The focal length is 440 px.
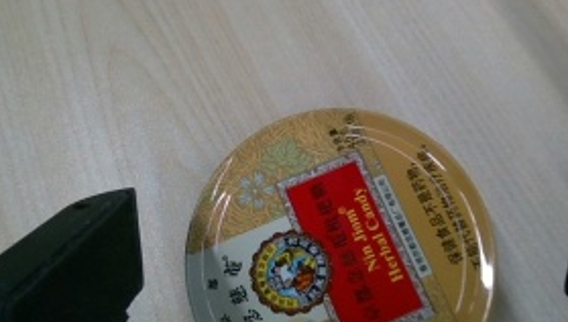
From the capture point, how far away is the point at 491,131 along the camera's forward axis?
0.414 feet

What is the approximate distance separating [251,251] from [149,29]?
88mm

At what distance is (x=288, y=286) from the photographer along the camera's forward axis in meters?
0.096

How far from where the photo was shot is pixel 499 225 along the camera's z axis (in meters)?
0.118

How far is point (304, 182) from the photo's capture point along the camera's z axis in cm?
10.3

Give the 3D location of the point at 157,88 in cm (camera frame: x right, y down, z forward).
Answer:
(-3.9, -2.3, 14.2)

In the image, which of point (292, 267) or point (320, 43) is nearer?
point (292, 267)

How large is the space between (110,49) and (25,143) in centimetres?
3.9

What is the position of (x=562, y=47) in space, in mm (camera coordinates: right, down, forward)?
(86, -35, 132)

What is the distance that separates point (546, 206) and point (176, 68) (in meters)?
0.118

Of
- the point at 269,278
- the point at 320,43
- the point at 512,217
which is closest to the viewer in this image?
the point at 269,278

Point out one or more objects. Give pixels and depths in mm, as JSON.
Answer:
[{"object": "round gold candy tin", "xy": [341, 257], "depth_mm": 97}]

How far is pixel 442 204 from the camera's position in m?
0.098

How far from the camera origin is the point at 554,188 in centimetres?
11.9

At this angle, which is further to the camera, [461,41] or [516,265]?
[461,41]

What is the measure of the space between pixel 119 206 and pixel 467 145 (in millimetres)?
95

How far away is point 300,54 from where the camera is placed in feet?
0.460

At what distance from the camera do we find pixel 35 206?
134mm
